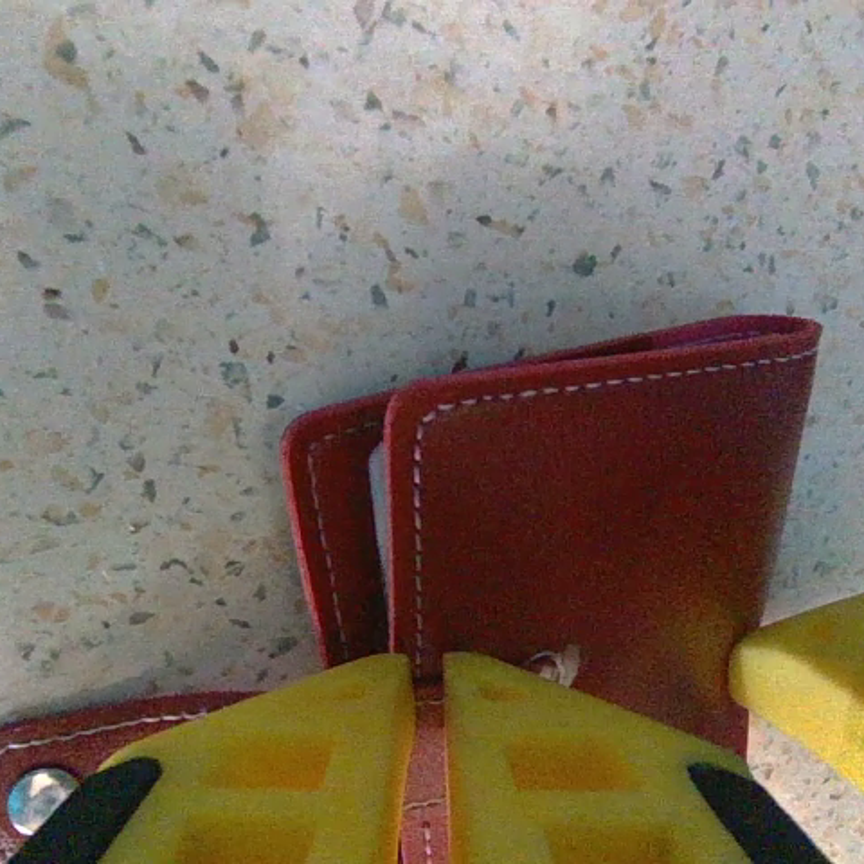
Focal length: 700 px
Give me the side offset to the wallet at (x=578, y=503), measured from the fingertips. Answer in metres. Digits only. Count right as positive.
0.021
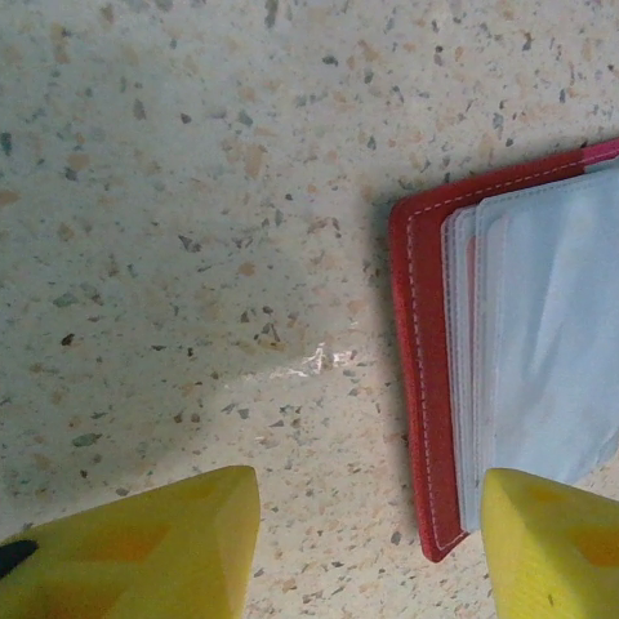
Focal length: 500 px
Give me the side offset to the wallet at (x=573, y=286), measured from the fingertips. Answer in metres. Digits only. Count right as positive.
0.052
